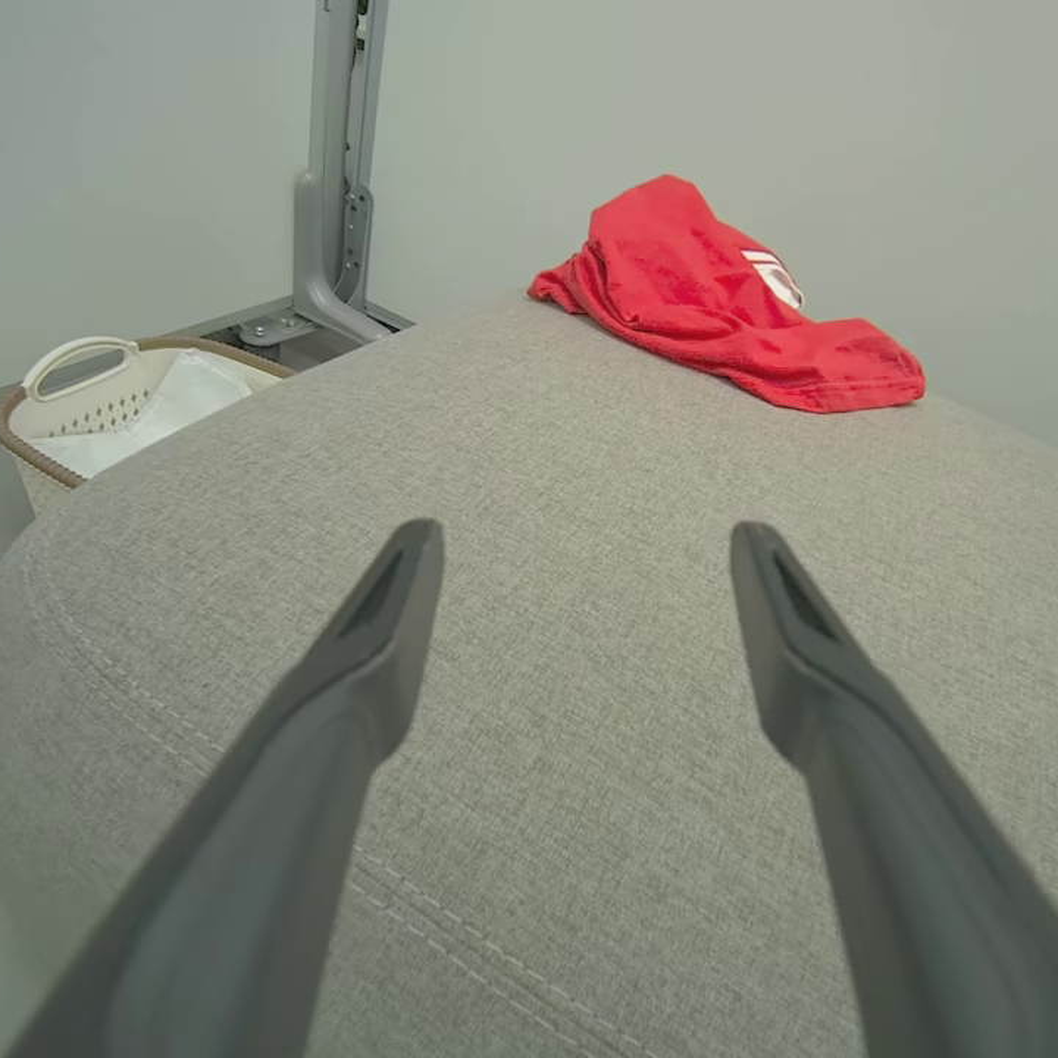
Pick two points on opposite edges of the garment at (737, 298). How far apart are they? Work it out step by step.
Physical size ~ 23.6 cm
Edge pixels: (589, 230), (924, 385)
Size in the image = sqrt((924 - 589)**2 + (385 - 230)**2) = 369 px
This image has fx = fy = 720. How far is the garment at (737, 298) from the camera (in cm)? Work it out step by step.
Distance = focal length * physical size / size in the image = 720 * 23.6 / 369 = 46.0 cm
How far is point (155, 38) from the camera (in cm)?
67.4
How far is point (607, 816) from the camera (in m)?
0.206
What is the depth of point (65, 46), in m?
0.607
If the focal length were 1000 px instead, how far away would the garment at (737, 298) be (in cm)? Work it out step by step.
Distance = focal length * physical size / size in the image = 1000 * 23.6 / 369 = 64.0 cm
